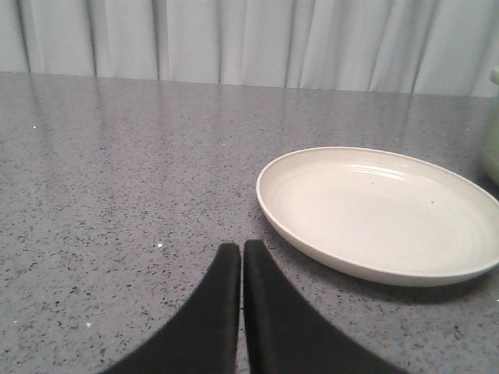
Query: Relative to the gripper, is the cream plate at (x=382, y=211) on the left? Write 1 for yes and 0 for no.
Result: 0
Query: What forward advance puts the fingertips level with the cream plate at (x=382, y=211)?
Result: About 19.8 centimetres along the axis.
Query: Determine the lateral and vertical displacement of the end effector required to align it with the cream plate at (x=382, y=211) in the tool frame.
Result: The gripper should go 12.7 centimetres right and 8.5 centimetres down.
